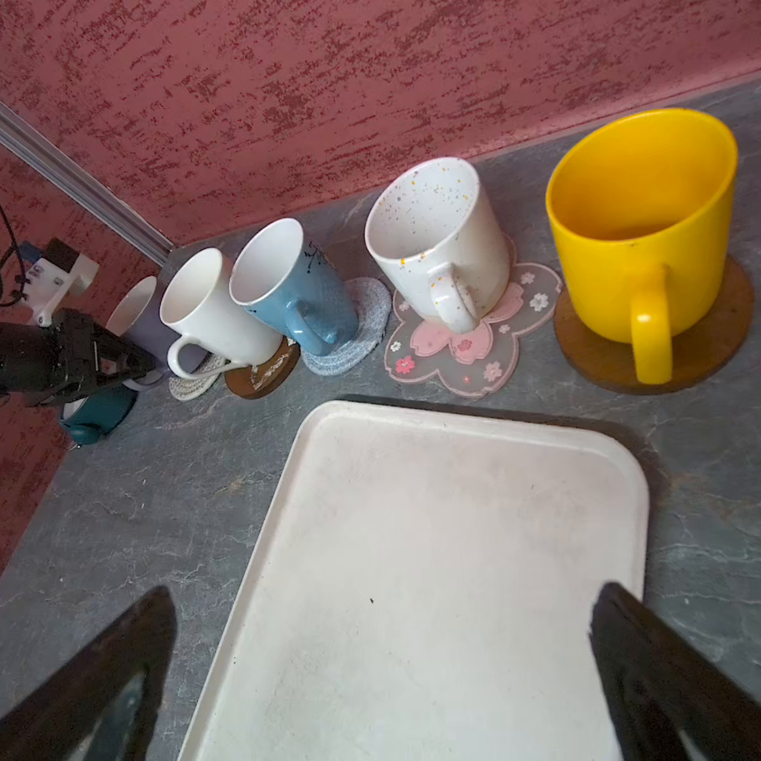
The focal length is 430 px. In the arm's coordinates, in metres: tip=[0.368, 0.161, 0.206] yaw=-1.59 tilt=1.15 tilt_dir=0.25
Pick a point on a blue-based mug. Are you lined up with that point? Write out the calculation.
Blue-based mug: at (297, 296)
Going straight down, the gripper lands at: (563, 663)
Error right in the image ≈ -0.128 m
Error up in the image ≈ 0.230 m
Image right, in the arm's axes = (cos(yaw), sin(yaw)) = (cos(-1.59), sin(-1.59)) = (-0.019, -1.000)
Image up, in the arm's axes = (-sin(yaw), cos(yaw)) = (1.000, -0.019)
Move = error right · image right + error up · image up = -0.128 · (-0.019, -1.000) + 0.230 · (1.000, -0.019) = (0.232, 0.124) m
Goal = tip + move = (0.368, 0.161) + (0.232, 0.124) = (0.600, 0.285) m
Distance to move = √(0.232² + 0.124²) = 0.263 m
Lined up (within 0.02 m)? 0.263 ≥ 0.02, so no
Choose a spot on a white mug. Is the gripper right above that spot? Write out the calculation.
White mug: at (212, 315)
Going straight down, the gripper lands at: (563, 663)
Error right in the image ≈ -0.223 m
Error up in the image ≈ 0.246 m
Image right, in the arm's axes = (cos(yaw), sin(yaw)) = (cos(-1.59), sin(-1.59)) = (-0.019, -1.000)
Image up, in the arm's axes = (-sin(yaw), cos(yaw)) = (1.000, -0.019)
Move = error right · image right + error up · image up = -0.223 · (-0.019, -1.000) + 0.246 · (1.000, -0.019) = (0.250, 0.218) m
Goal = tip + move = (0.368, 0.161) + (0.250, 0.218) = (0.618, 0.379) m
Distance to move = √(0.250² + 0.218²) = 0.332 m
Lined up (within 0.02 m)? 0.332 ≥ 0.02, so no
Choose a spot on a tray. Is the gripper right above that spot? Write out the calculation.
Tray: at (434, 527)
Going straight down, the gripper lands at: (563, 663)
Error right in the image ≈ -0.067 m
Error up in the image ≈ 0.076 m
Image right, in the arm's axes = (cos(yaw), sin(yaw)) = (cos(-1.59), sin(-1.59)) = (-0.019, -1.000)
Image up, in the arm's axes = (-sin(yaw), cos(yaw)) = (1.000, -0.019)
Move = error right · image right + error up · image up = -0.067 · (-0.019, -1.000) + 0.076 · (1.000, -0.019) = (0.077, 0.066) m
Goal = tip + move = (0.368, 0.161) + (0.077, 0.066) = (0.445, 0.227) m
Distance to move = √(0.077² + 0.066²) = 0.101 m
Lined up (within 0.02 m)? 0.101 ≥ 0.02, so no
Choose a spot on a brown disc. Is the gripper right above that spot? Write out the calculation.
Brown disc: at (262, 378)
Going straight down, the gripper lands at: (563, 663)
Error right in the image ≈ -0.244 m
Error up in the image ≈ 0.241 m
Image right, in the arm's axes = (cos(yaw), sin(yaw)) = (cos(-1.59), sin(-1.59)) = (-0.019, -1.000)
Image up, in the arm's axes = (-sin(yaw), cos(yaw)) = (1.000, -0.019)
Move = error right · image right + error up · image up = -0.244 · (-0.019, -1.000) + 0.241 · (1.000, -0.019) = (0.246, 0.239) m
Goal = tip + move = (0.368, 0.161) + (0.246, 0.239) = (0.614, 0.400) m
Distance to move = √(0.246² + 0.239²) = 0.343 m
Lined up (within 0.02 m)? 0.343 ≥ 0.02, so no
